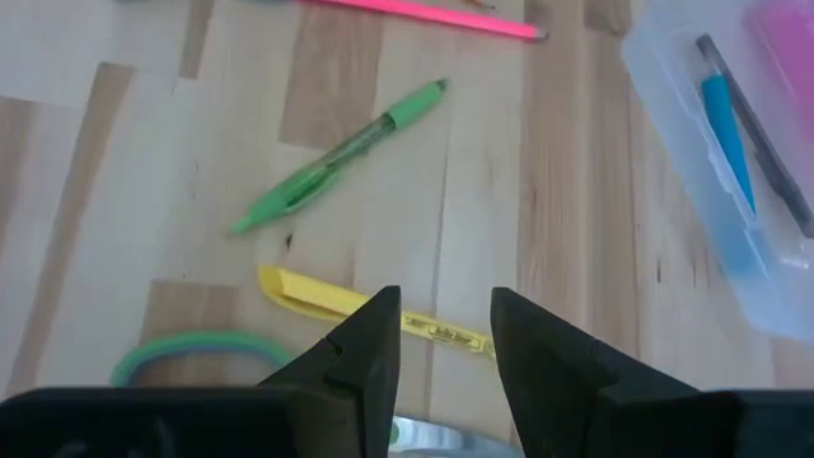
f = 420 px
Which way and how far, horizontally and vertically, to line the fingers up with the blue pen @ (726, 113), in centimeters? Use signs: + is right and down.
[+19.3, -3.5]

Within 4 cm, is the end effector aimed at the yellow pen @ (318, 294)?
No.

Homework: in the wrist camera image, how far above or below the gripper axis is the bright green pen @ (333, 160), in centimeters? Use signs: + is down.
-1.6

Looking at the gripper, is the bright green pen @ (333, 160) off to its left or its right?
left

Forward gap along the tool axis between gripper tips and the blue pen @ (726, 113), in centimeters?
17.7

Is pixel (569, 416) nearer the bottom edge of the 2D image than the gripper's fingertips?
Yes.

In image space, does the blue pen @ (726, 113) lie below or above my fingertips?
Above.

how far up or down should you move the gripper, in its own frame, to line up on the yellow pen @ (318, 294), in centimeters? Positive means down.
+3.8

